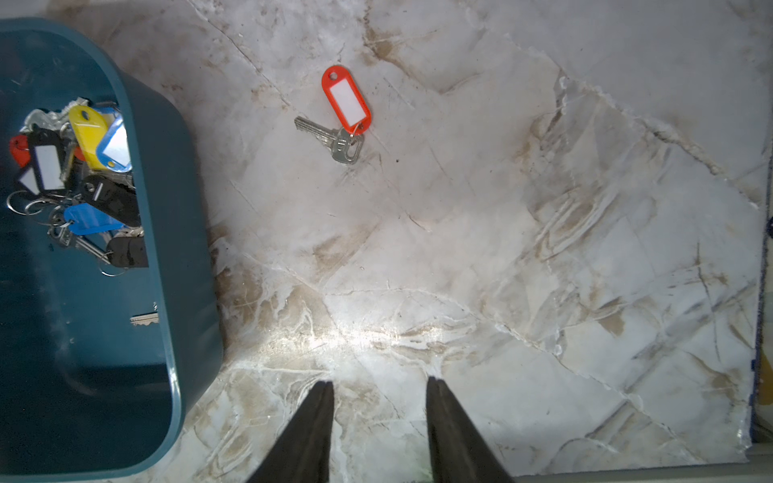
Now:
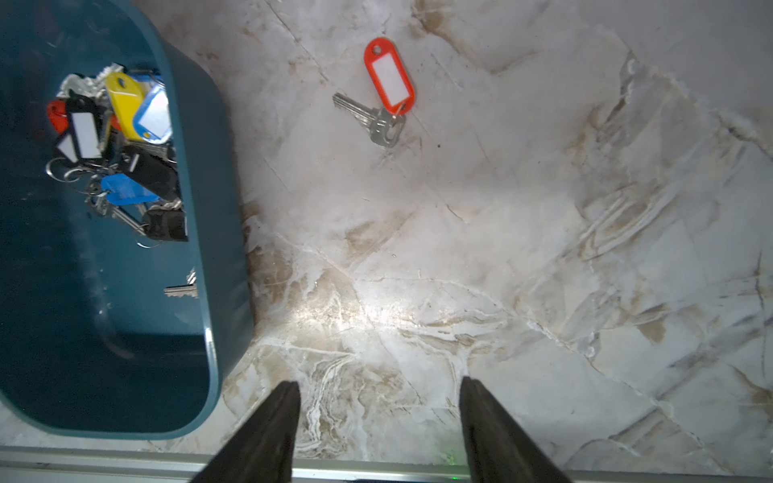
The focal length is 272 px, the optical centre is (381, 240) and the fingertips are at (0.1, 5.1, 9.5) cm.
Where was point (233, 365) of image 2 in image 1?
[202, 391]
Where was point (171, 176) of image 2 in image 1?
[134, 202]
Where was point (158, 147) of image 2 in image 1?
[122, 175]
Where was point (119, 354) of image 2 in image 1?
[82, 390]
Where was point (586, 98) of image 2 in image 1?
[526, 112]
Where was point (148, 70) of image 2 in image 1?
[112, 102]
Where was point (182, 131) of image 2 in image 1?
[139, 157]
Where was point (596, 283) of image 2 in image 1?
[555, 282]
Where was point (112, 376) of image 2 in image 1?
[70, 416]
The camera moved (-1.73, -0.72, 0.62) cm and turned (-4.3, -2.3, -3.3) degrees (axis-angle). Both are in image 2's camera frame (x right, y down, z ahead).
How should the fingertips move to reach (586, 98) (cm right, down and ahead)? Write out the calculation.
Match in image 1: (526, 112)
Lens distortion: small
Corrected for the turn = (526, 112) rotated by (4.3, 2.3, 3.3) degrees = (555, 92)
Shift in x = 555 − 586 = -31 px
Pixels from centre = 555 − 381 = 174 px
Depth = (focal length × move right − pixels from centre × move ahead) ÷ shift = (272 × (-1.73) − 174 × 0.62) ÷ (-31) = (-470.56 − 107.88) ÷ (-31) = -578.44 ÷ (-31) = 18.7 cm
Right of the camera ≈ 14.2 cm
Down from the camera ≈ -9.1 cm
Offset = (right, down, depth) − fingertips = (14.2, -9.1, 18.7) − (0.1, 5.1, 9.5) = (14.1, -14.2, 9.2) cm
Is that point where the fingertips would close? no
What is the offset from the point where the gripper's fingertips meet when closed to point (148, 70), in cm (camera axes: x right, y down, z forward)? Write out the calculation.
Match in image 1: (112, 102)
Lens distortion: small
Corrected for the turn = (112, 102) rotated by (4.3, 2.3, 3.3) degrees = (131, 66)
Shift in x = 131 − 148 = -17 px
Pixels from centre = 131 − 381 = -250 px
Depth = (focal length × move right − pixels from centre × move ahead) ÷ shift = (272 × (-1.73) − (-250) × 0.62) ÷ (-17) = (-470.56 − (-155)) ÷ (-17) = -315.56 ÷ (-17) = 18.6 cm
Right of the camera ≈ -16.0 cm
Down from the camera ≈ -10.9 cm
Offset = (right, down, depth) − fingertips = (-16.0, -10.9, 18.6) − (0.1, 5.1, 9.5) = (-16.1, -16.0, 9.1) cm
Is that point where the fingertips would close? no
